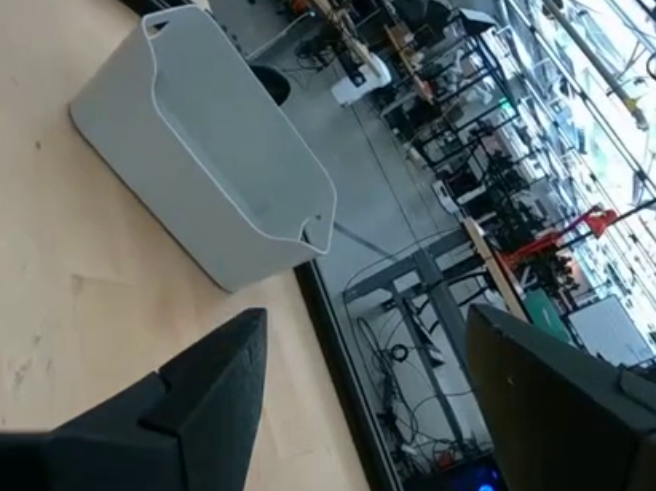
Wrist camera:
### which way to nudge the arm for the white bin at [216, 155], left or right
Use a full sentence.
To grasp the white bin at [216, 155], the jaws have to slide left.

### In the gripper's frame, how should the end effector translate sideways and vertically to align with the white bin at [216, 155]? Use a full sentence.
To center the white bin at [216, 155] on the tool axis, the gripper moves 10.1 cm to the left and 3.8 cm down.

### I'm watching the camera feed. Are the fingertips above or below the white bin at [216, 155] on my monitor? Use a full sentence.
The fingertips appear below the white bin at [216, 155] in the photo.

